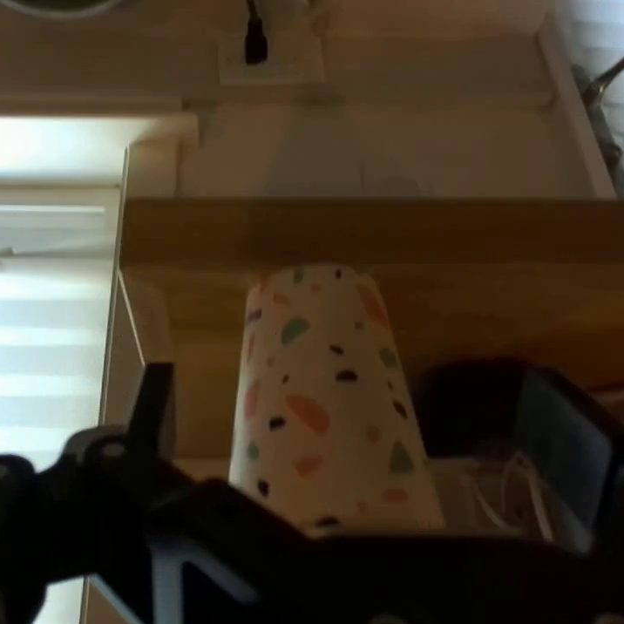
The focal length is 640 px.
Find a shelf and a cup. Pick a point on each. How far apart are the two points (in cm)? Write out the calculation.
Shelf: at (447, 231), depth ≈ 27.8 cm
Cup: at (325, 402), depth ≈ 22.8 cm
Gap across the image ≈ 9.1 cm
Depth gap = 27.8 − 22.8 = 5.0 cm
Total distance = √(gap across the image² + depth gap²) = √(9.1² + 5.0²) = 10.4 cm
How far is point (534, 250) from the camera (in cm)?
27.5
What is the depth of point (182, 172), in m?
0.712
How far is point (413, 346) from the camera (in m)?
0.341
